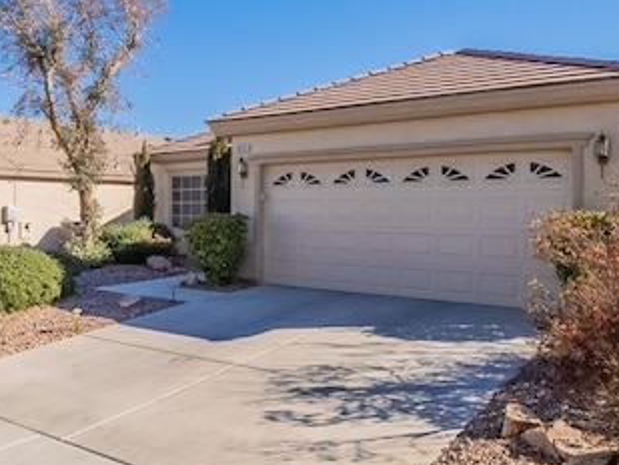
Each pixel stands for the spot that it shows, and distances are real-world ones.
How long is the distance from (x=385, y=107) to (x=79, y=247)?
29.7 feet

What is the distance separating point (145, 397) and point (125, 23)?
12673 millimetres

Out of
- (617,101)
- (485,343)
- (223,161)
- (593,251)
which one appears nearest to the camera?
(593,251)

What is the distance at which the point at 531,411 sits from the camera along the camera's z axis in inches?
221

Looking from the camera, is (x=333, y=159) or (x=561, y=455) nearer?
(x=561, y=455)

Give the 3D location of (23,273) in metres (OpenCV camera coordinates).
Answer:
(-4.71, 0.67, 9.36)

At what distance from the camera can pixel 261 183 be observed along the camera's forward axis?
12.5 metres

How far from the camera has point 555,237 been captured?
7739 mm

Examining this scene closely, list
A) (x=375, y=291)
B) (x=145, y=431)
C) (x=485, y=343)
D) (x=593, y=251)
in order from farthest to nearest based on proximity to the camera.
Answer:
(x=375, y=291)
(x=485, y=343)
(x=145, y=431)
(x=593, y=251)

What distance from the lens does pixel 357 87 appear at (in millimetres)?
12340

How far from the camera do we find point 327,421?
5326 mm

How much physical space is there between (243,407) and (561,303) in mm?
2799

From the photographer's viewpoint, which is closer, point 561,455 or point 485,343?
point 561,455

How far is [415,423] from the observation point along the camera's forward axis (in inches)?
209

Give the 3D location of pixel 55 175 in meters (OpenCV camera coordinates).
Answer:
(-10.06, -2.27, 22.51)

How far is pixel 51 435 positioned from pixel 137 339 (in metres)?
3.10

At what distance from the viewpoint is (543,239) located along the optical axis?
718cm

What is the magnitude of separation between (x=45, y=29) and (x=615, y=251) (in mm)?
14701

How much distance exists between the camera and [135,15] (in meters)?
15.6

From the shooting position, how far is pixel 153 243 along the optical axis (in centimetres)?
1654

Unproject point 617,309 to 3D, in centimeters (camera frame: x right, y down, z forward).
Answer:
(172, 43, 380)

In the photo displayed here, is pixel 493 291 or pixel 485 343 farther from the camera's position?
pixel 493 291

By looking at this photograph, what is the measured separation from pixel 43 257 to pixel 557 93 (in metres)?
8.63
